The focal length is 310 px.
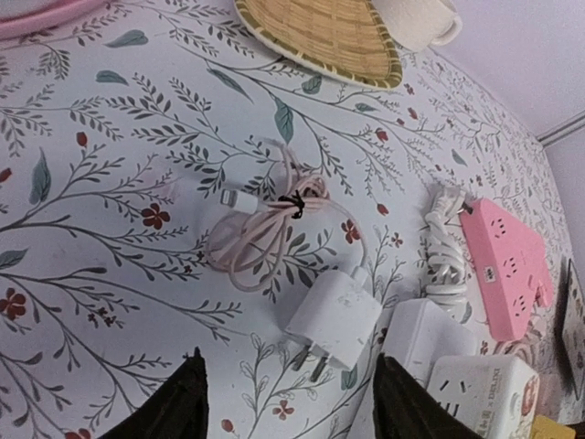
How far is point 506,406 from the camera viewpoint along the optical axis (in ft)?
0.36

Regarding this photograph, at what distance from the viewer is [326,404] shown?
0.536 ft

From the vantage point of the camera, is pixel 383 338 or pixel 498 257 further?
pixel 498 257

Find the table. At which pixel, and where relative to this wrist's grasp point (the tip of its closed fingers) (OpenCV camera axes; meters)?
(110, 183), offset (-0.096, -0.069, 0.054)

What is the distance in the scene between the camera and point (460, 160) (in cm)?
32.5

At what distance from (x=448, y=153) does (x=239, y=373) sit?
305 millimetres

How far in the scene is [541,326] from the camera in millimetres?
265

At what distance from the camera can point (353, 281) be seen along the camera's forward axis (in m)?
0.17

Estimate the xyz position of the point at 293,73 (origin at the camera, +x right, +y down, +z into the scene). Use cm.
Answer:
(0.3, -11.6, 23.8)

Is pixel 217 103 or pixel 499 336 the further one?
pixel 499 336

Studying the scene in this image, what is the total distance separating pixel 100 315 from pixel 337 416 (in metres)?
0.15

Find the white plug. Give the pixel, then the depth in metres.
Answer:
(334, 320), 0.154 metres

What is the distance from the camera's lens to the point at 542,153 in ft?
1.95

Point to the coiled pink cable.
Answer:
(265, 229)

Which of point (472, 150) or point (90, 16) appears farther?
point (472, 150)

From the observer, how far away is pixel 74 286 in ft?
0.41

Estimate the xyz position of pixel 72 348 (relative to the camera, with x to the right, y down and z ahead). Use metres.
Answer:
(-0.103, 0.063, 0.114)

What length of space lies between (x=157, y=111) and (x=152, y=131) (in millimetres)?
15

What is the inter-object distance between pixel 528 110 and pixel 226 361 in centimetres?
79.9

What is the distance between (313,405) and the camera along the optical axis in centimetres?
15.9
